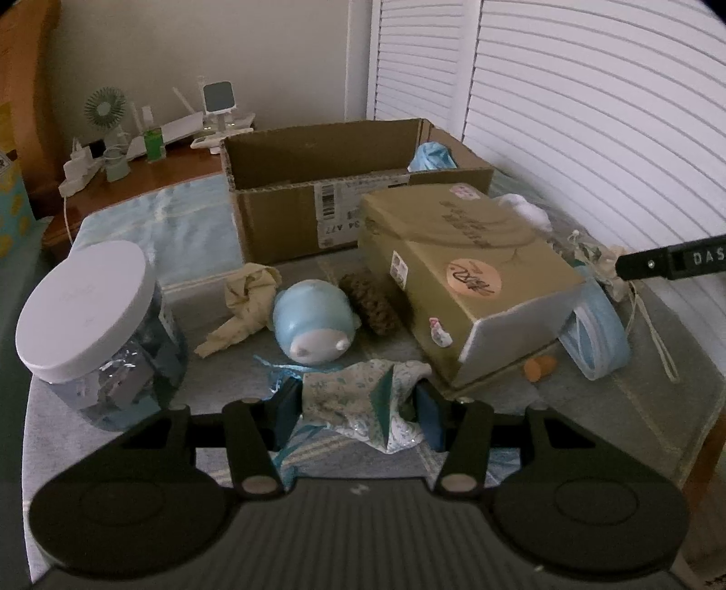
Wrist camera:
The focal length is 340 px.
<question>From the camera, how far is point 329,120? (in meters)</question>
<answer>Around 0.892m</answer>
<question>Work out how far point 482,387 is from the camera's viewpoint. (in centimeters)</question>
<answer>Around 18.6cm</answer>
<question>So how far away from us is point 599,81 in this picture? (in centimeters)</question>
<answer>Around 24.5cm</answer>
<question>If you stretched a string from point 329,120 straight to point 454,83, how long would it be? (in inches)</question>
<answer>Around 20.6in</answer>
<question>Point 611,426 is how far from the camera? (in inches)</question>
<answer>Around 6.4in</answer>
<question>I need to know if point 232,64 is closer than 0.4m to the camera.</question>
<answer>No</answer>
